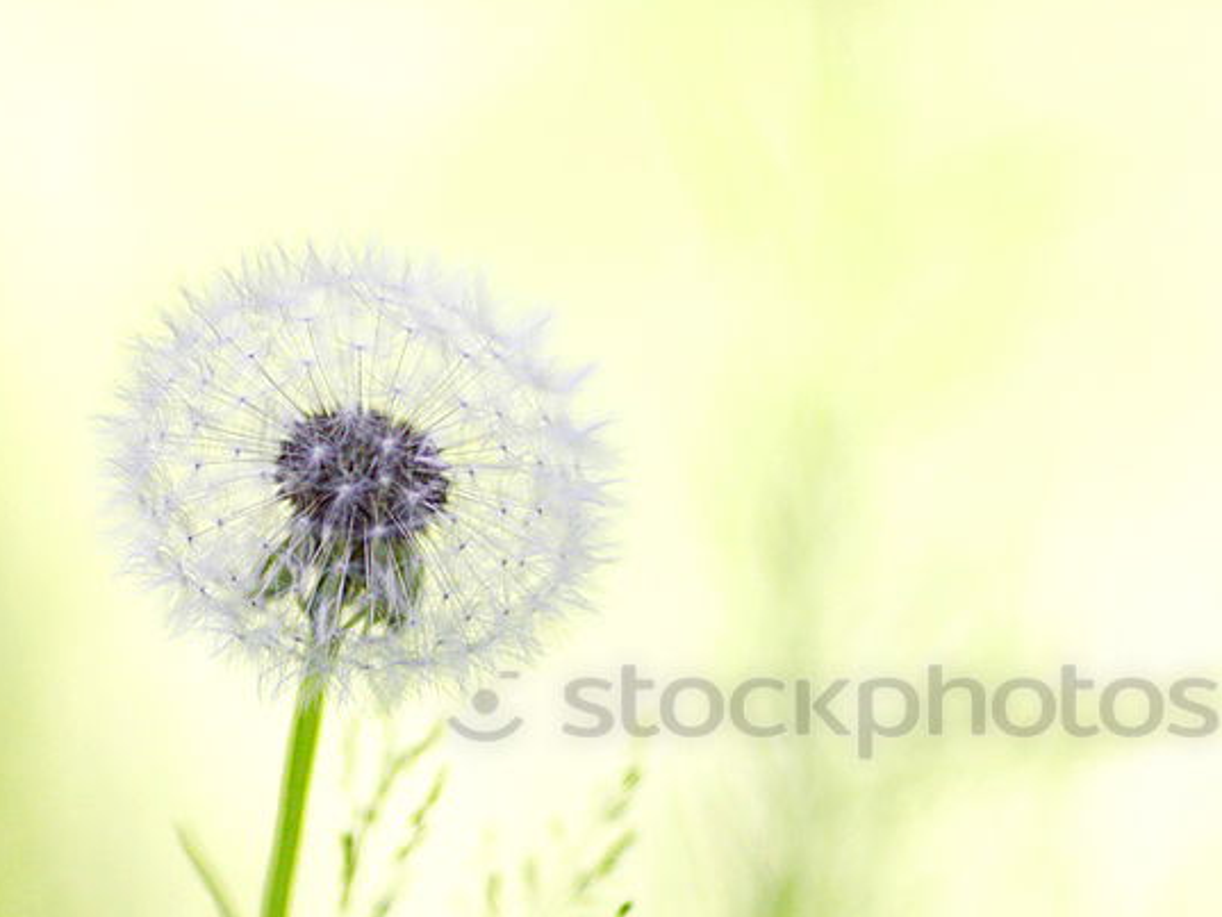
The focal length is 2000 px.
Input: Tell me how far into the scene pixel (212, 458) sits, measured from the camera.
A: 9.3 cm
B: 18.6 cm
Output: B
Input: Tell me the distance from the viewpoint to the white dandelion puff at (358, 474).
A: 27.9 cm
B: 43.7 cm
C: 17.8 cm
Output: C
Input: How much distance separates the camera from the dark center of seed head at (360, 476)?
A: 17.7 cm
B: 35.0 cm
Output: A
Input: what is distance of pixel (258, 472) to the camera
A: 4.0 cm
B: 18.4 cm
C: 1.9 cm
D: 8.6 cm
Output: B
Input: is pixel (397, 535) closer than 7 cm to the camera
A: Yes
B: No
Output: B
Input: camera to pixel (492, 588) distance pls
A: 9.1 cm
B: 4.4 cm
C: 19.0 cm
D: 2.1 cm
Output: C
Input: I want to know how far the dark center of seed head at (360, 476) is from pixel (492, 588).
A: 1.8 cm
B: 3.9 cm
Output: A
